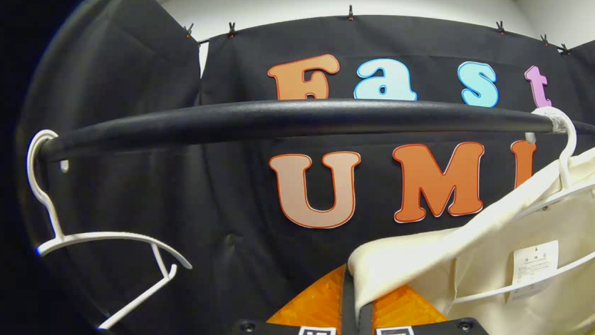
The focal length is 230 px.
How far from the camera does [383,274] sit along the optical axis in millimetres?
101

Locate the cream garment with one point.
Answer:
(543,258)

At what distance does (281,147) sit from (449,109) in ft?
2.40

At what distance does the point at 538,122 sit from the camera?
0.11m

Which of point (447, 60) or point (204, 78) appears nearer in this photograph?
point (447, 60)

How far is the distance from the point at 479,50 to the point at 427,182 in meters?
0.71

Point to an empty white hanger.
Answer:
(94, 236)

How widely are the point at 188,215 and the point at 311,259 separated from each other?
0.49m

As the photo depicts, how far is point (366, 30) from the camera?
773mm

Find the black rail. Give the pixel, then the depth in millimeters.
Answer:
(301,115), 104 millimeters

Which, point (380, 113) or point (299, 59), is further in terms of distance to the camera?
point (299, 59)

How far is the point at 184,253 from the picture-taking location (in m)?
0.65

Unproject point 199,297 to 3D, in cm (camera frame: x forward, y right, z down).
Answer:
(61.7, -37.5, 49.5)

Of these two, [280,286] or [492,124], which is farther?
[280,286]

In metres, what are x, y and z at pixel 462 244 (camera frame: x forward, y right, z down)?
(0.097, 0.089, 0.052)

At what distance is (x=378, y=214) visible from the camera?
0.72m

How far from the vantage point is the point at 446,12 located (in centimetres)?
66.9

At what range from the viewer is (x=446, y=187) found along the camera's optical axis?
0.65 metres

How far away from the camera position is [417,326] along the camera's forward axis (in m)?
0.06

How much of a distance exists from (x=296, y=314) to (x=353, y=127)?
0.10 m
